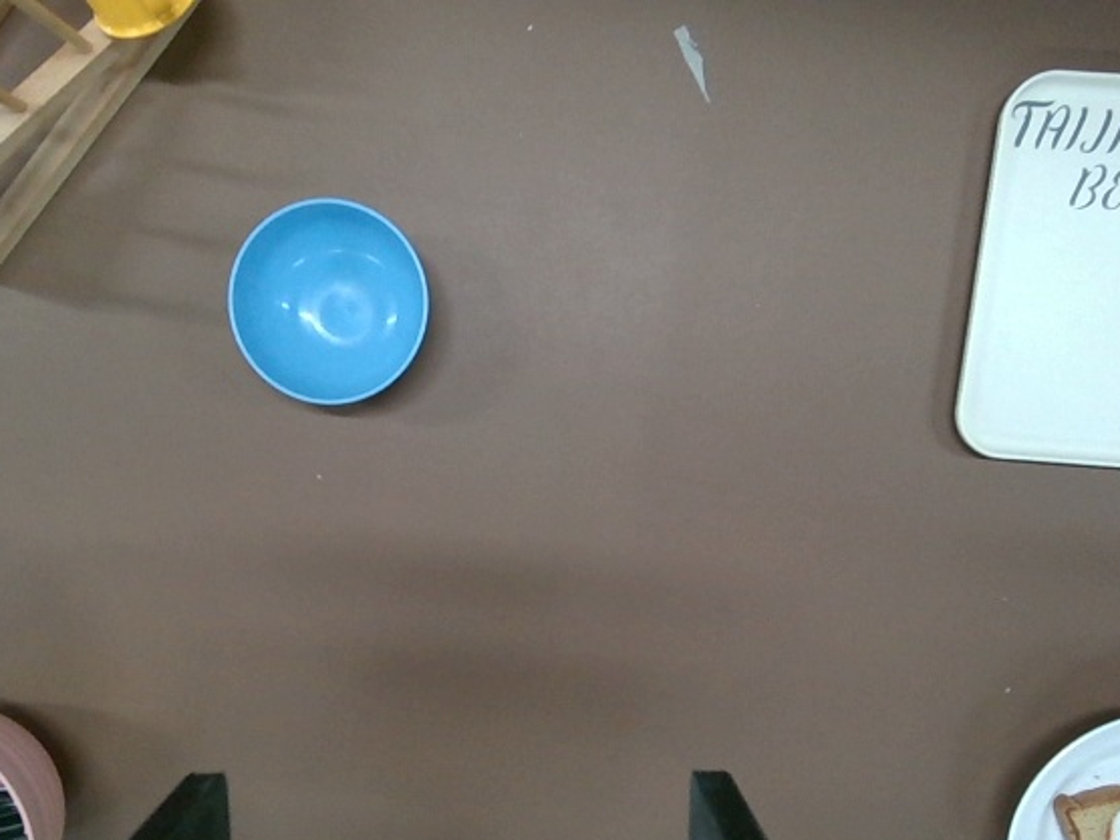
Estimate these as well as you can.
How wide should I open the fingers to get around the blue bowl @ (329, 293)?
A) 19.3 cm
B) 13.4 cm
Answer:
B) 13.4 cm
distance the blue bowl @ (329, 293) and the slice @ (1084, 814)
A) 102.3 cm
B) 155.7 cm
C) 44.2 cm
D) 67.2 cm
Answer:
D) 67.2 cm
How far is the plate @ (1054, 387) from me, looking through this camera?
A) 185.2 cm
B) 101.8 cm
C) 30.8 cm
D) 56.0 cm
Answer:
D) 56.0 cm
